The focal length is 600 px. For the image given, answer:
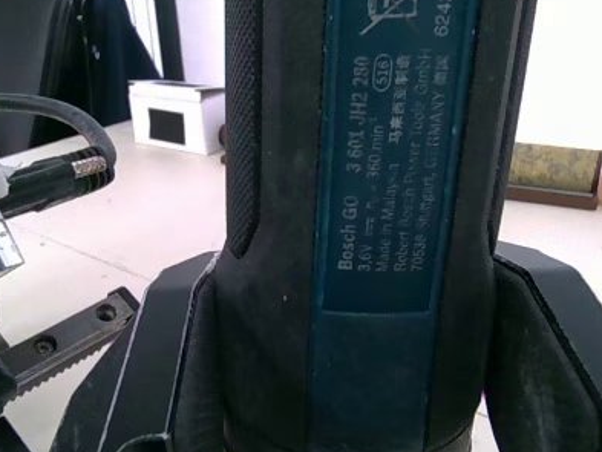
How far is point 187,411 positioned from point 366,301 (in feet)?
0.078

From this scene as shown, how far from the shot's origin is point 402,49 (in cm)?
6.3

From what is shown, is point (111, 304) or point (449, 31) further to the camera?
point (111, 304)

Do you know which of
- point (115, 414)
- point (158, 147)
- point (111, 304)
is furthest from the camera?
point (158, 147)

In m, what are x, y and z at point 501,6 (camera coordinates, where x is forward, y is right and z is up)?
(0.064, 0.021, 0.022)

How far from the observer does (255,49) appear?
0.066m

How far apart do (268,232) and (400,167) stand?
0.054 feet

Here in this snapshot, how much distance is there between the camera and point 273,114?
6.6 centimetres

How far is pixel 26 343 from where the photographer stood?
0.149 metres

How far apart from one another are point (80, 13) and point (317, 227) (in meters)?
0.914

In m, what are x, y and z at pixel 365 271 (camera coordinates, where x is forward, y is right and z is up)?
(0.070, 0.007, -0.005)

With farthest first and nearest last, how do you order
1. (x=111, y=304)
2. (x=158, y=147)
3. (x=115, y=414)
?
(x=158, y=147), (x=111, y=304), (x=115, y=414)

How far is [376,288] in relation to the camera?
71 mm

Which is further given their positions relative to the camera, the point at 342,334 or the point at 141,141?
the point at 141,141

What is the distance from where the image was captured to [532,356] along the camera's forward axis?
7.0 centimetres

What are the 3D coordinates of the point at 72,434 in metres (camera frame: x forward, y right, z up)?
(0.059, -0.023, -0.021)

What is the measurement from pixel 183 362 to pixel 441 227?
3.2cm

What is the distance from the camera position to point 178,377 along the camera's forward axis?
0.204 ft

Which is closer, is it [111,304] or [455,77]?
[455,77]

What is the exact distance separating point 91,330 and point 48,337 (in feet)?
0.037

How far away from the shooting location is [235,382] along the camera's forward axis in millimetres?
81

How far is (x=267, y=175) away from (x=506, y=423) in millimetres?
45

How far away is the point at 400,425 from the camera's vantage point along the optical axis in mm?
77
